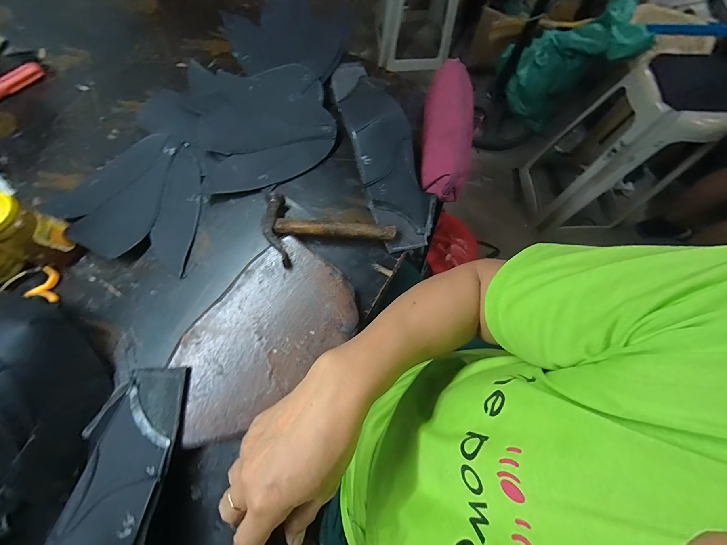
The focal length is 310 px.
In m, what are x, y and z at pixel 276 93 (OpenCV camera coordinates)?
(-0.140, -0.288, 0.490)

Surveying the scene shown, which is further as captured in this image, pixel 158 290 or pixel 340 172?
pixel 340 172

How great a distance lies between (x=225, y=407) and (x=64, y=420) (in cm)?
16.4

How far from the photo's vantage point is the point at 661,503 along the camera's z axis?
13.5cm

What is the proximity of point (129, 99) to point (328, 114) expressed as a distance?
0.339 meters

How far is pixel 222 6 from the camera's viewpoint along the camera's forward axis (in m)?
1.509

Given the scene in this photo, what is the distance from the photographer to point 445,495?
0.791ft

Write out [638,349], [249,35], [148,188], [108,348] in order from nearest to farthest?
[638,349]
[108,348]
[148,188]
[249,35]

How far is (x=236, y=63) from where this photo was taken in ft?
1.771

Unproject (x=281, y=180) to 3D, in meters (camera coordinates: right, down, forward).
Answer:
(-0.127, -0.142, 0.473)

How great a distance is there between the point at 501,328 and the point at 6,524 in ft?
1.652

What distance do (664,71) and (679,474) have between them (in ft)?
3.816

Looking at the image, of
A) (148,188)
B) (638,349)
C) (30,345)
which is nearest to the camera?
(638,349)

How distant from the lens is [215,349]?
0.380 meters

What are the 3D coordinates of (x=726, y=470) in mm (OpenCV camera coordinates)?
(148, 81, 125)

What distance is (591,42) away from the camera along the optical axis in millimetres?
1011

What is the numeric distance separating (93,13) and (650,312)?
939 millimetres

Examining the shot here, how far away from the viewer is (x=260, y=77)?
1.641 ft

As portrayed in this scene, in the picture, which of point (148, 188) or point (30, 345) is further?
point (148, 188)

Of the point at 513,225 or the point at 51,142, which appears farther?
the point at 513,225

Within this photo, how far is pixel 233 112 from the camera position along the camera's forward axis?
19.03 inches

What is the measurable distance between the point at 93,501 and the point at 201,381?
0.447 feet

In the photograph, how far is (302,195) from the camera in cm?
47.6
